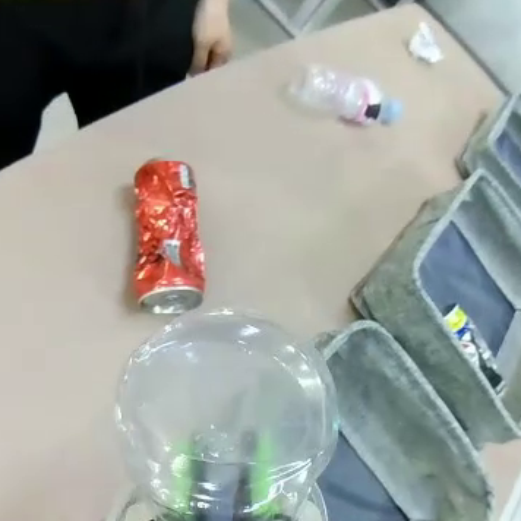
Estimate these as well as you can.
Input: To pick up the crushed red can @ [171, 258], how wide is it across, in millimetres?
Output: 47 millimetres
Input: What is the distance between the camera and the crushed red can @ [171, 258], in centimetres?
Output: 39.8 centimetres
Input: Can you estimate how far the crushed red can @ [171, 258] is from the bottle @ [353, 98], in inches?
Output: 14.0 inches
